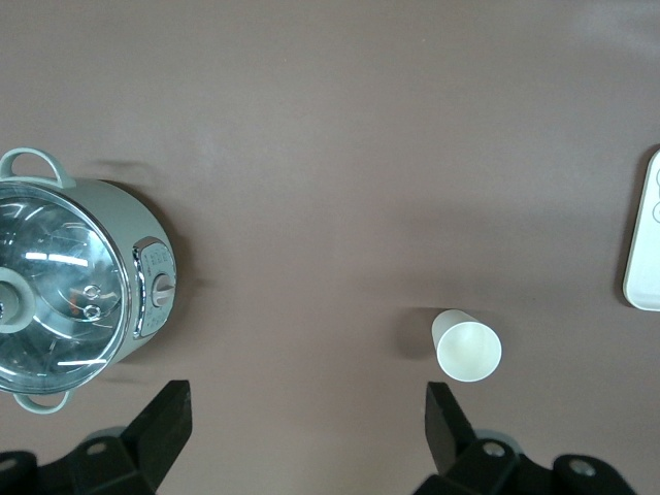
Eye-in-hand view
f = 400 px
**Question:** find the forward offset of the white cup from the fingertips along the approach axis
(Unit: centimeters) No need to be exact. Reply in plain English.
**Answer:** About 31 cm, forward only.

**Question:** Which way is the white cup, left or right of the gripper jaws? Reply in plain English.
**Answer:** Hmm, right.

